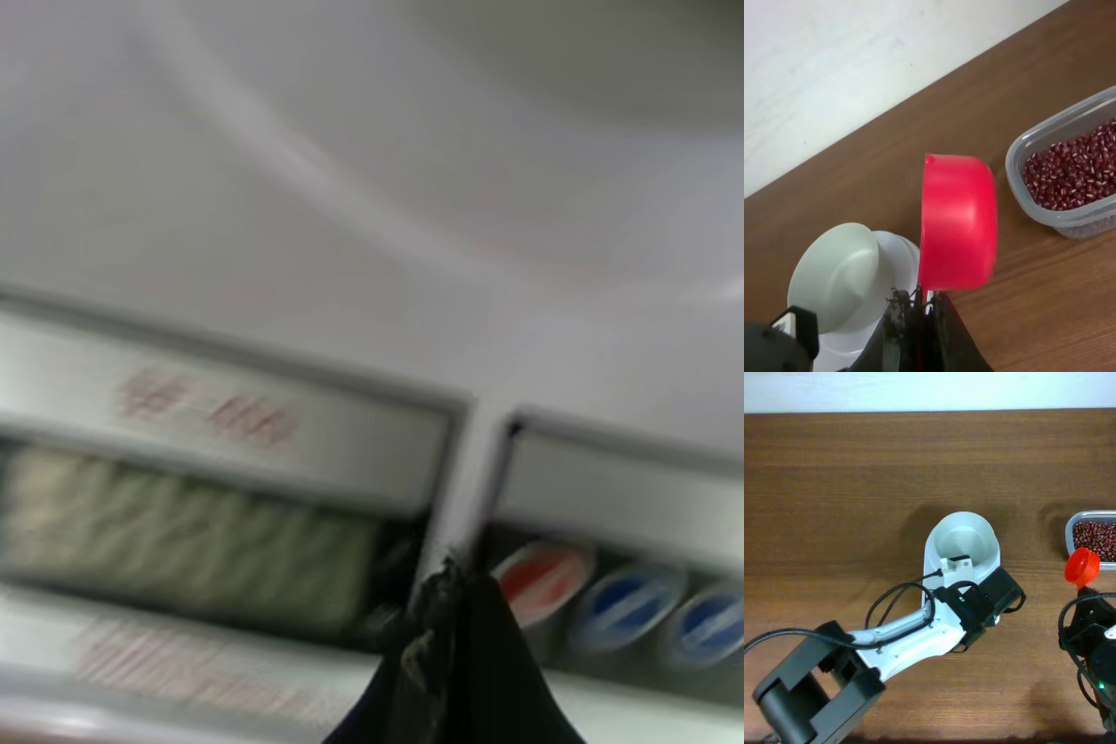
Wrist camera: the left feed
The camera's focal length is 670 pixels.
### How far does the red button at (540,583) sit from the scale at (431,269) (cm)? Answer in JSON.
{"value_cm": 4.8}

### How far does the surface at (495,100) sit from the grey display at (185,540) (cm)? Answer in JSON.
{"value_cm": 7.4}

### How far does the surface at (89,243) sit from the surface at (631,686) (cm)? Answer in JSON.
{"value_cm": 10.0}

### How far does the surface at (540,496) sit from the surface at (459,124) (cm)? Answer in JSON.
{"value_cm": 5.3}

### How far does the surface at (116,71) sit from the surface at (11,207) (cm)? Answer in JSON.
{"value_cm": 2.2}

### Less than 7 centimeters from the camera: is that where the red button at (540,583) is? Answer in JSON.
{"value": false}

